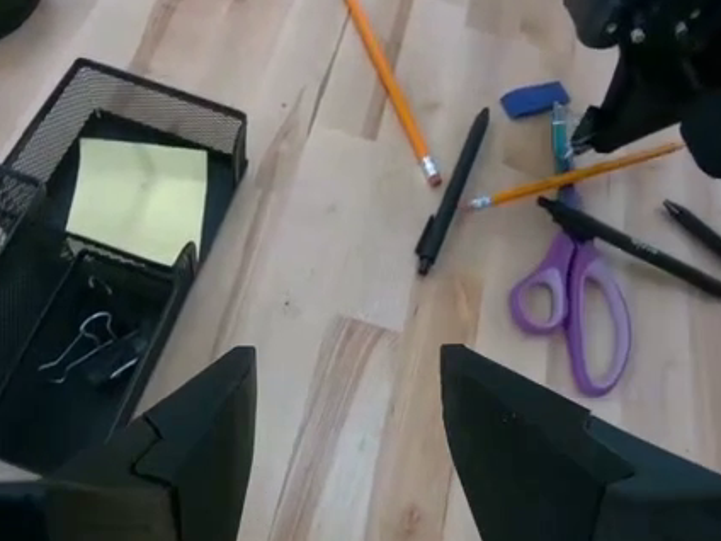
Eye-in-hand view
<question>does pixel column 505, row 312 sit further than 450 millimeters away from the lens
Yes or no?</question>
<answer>No</answer>
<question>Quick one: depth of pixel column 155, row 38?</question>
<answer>372 millimeters</answer>
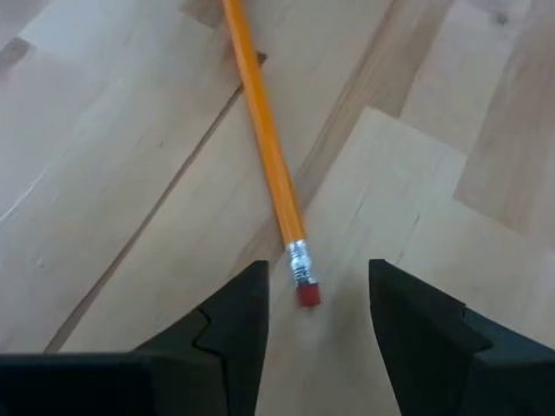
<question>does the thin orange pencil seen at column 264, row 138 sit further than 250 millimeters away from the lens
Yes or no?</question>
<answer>No</answer>
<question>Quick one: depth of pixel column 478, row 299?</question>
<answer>121 millimeters</answer>
